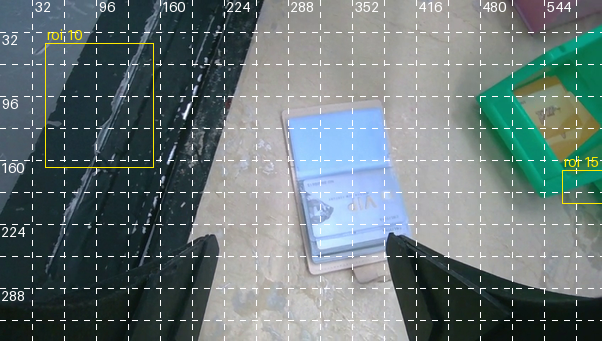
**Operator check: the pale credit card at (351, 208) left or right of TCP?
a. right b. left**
a

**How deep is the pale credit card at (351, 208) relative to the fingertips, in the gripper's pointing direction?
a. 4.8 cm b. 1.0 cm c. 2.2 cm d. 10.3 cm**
d

